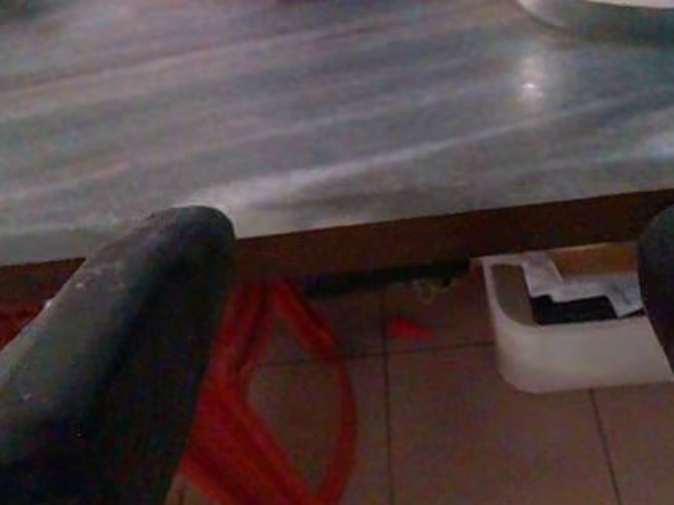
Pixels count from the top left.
The spot at (278, 83) is how far from the camera?
1) 481 mm 2) 221 mm
2
The spot at (233, 34) is how far from the camera?
1) 525 mm 2) 244 mm
2
The spot at (155, 227) is how far from the camera?
1) 171 mm 2) 88 mm
2
